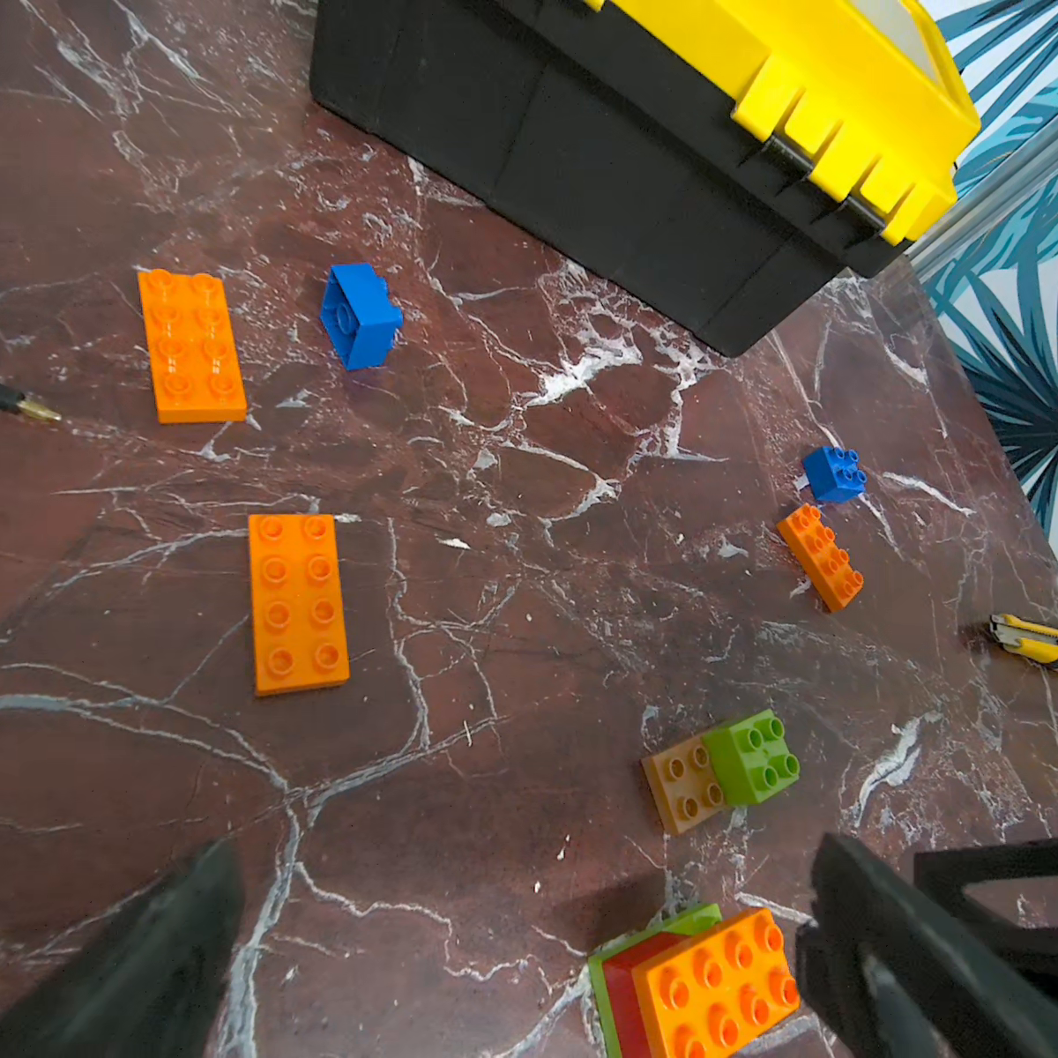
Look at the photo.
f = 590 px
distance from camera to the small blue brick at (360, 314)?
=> I'd say 26 cm.
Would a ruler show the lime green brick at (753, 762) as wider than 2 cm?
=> Yes
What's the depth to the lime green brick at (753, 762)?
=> 27 cm.
